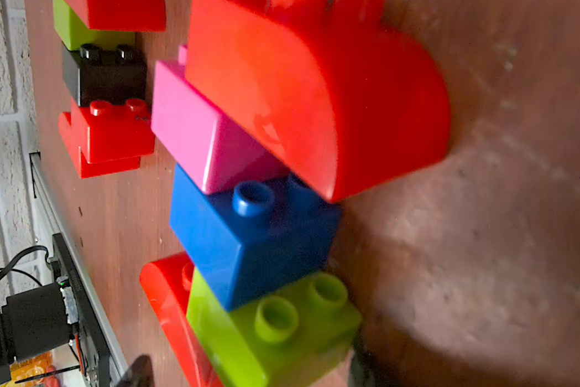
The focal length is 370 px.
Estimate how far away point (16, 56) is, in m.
0.56
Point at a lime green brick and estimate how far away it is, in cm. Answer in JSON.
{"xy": [66, 15], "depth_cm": 16.6}
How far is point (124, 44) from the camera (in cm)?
17.7
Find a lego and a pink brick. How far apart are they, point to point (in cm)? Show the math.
Lego: at (272, 345), depth ≈ 8.1 cm
Pink brick: at (213, 149), depth ≈ 8.2 cm
Difference across the image ≈ 4.2 cm
Depth difference = 8.2 − 8.1 = 0.1 cm
Straight-line distance = √(difference across the image² + depth difference²) = √(4.2² + 0.1²) = 4.2 cm
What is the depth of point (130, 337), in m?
0.27
